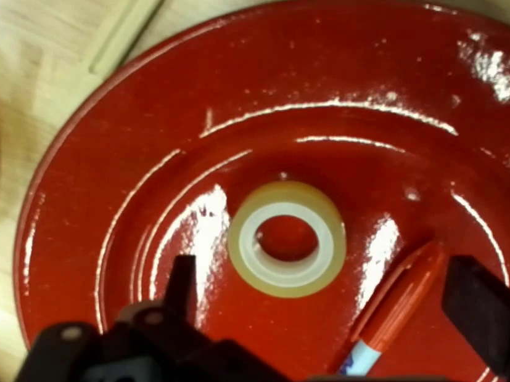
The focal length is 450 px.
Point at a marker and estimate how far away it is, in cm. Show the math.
Location: (387, 315)
Opposite edges: (374, 297), (407, 320)
Span in the image = √((407 - 374)² + (320 - 297)²) = 40 px
Real span ≈ 1.6 cm
Distance = focal length × real span / span in the image = 450 × 1.6 / 40 = 18.0 cm
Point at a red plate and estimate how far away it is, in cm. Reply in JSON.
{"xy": [393, 102], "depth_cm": 15.1}
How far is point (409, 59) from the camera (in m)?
0.140
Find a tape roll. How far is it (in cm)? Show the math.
Location: (285, 279)
Opposite edges: (228, 239), (345, 239)
Span in the image = 345 - 228 = 117 px
Real span ≈ 4.5 cm
Distance = focal length × real span / span in the image = 450 × 4.5 / 117 = 17.3 cm
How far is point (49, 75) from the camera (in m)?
0.180
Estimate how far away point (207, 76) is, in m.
0.150
